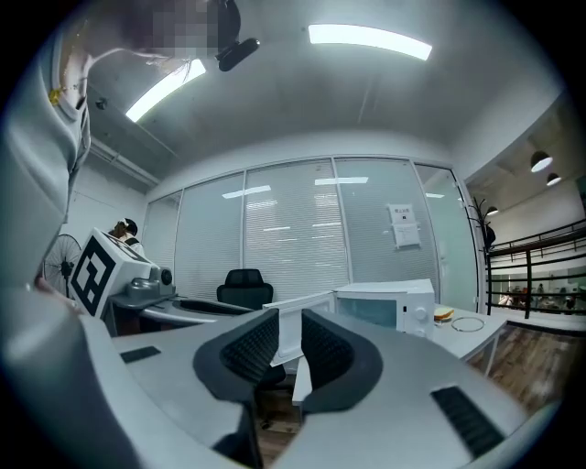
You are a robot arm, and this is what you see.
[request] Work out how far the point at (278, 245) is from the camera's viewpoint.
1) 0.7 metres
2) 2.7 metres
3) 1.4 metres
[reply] 3
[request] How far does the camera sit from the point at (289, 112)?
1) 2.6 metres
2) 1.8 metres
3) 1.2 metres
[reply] 2
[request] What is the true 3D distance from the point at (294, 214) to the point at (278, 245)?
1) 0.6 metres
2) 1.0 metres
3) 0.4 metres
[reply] 3
